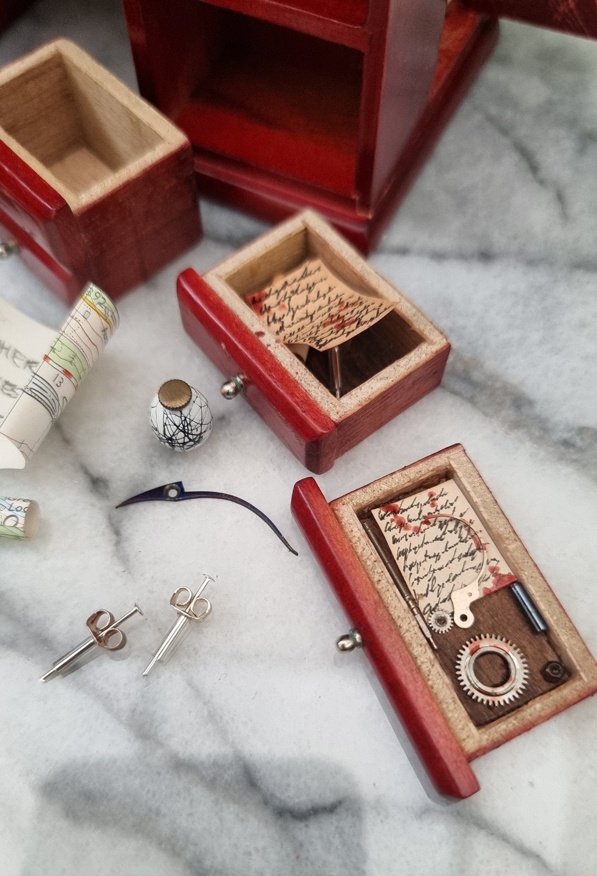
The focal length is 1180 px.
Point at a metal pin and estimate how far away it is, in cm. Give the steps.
Position in the image: (396, 577)
Endpoints: (366, 517), (436, 649)
Size in pixels = √((436 − 366)² + (649 − 517)²) = 149 px
True size ≈ 1.5 cm
Depth = focal length × true size ÷ size in pixels = 1180 × 1.5 ÷ 149 = 11.9 cm
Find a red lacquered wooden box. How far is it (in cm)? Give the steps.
Position in the image: (285, 376)
Endpoints: (185, 270), (406, 407)
Size in pixels = √((406 − 185)² + (407 − 270)²) = 260 px
True size ≈ 2.8 cm
Depth = focal length × true size ÷ size in pixels = 1180 × 2.8 ÷ 260 = 12.7 cm
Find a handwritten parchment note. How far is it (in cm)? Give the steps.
Position in the image: (316, 307)
Endpoints: (246, 298), (388, 312)
Size in pixels = √((388 − 246)² + (312 − 298)²) = 143 px
True size ≈ 1.6 cm
Depth = focal length × true size ÷ size in pixels = 1180 × 1.6 ÷ 143 = 13.2 cm
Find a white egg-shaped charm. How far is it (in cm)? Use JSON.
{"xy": [180, 416], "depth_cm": 12.3}
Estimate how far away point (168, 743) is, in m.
0.120
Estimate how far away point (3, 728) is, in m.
0.120
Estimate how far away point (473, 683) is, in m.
0.115
